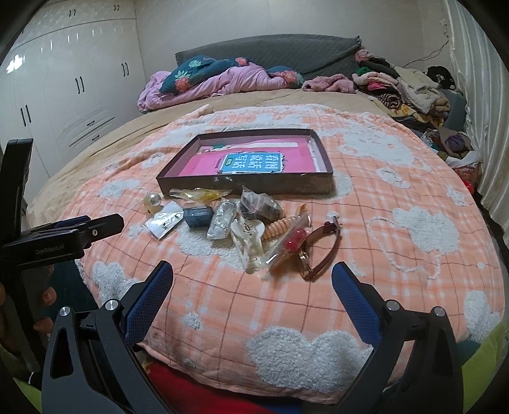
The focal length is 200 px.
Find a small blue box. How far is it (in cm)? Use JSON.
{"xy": [198, 215], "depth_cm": 26.6}
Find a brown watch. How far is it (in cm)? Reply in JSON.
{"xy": [321, 252], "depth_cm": 22.5}
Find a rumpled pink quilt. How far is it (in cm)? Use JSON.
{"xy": [216, 83], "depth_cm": 135.8}
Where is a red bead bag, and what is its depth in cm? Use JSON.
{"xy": [291, 244], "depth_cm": 20.8}
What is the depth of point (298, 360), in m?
0.146
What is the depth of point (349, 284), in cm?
8.7
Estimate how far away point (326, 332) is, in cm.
15.5
